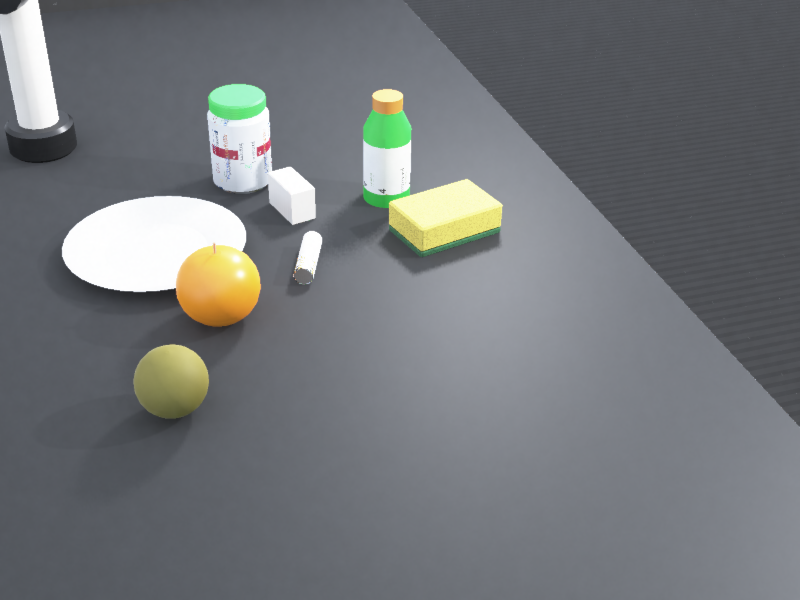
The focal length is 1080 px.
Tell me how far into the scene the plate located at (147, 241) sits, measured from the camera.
41.1 inches
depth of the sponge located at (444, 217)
40.7 inches
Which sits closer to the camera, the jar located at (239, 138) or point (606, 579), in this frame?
point (606, 579)
